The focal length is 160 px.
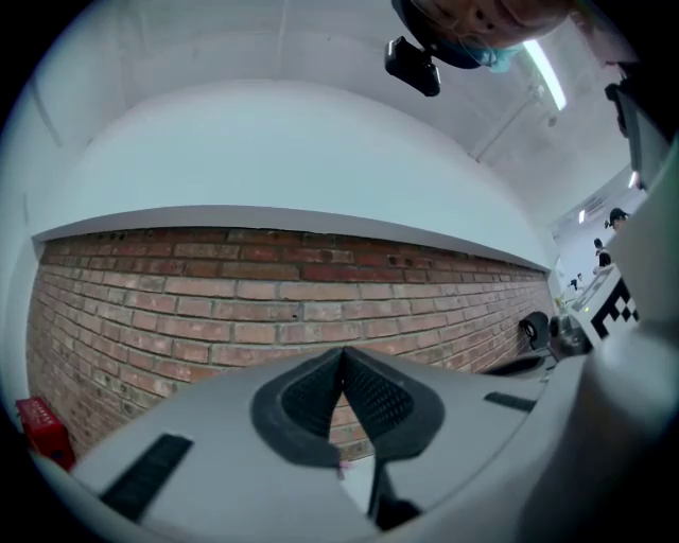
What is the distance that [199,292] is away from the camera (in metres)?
0.359

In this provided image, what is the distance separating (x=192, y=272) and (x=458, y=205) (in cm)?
107.9

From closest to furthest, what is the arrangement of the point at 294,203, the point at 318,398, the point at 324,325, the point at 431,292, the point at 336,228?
the point at 318,398 < the point at 294,203 < the point at 324,325 < the point at 336,228 < the point at 431,292

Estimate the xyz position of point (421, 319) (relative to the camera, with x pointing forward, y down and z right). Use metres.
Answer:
(0.507, 0.172, 0.287)

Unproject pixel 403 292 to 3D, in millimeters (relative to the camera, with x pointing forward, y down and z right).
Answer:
(527, 75, 223)

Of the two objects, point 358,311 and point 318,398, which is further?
point 358,311

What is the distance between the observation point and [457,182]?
0.753 m

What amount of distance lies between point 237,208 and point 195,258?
8.66 inches

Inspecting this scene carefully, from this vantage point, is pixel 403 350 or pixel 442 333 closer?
pixel 403 350

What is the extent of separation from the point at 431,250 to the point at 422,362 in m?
0.452

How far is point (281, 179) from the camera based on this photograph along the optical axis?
38.8 centimetres

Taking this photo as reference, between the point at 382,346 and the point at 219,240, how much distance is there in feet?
1.940

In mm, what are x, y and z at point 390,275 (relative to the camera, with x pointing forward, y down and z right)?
(537, 17, 180)

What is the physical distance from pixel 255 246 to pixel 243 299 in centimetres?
16.2

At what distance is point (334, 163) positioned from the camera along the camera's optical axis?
0.472m

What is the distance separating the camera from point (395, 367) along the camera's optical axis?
70 mm

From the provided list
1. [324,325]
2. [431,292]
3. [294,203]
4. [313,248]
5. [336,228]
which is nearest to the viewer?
[294,203]

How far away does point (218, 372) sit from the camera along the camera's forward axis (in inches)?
11.87

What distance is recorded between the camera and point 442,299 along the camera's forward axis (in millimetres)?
565

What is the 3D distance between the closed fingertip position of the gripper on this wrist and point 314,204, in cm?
35.9

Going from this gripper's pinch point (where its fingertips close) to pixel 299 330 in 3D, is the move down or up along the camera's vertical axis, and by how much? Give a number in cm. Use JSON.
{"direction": "down", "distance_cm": 10.5}

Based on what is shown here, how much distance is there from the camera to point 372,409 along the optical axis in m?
0.066

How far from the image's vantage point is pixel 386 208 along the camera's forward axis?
0.451m

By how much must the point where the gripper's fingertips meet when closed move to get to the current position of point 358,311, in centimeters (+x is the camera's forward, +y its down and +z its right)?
(35.0, 6.7, 4.8)

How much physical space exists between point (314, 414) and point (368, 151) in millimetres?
773

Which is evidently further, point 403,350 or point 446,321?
point 446,321

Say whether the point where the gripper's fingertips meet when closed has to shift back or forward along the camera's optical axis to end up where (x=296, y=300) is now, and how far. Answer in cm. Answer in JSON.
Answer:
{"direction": "forward", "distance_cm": 31.7}
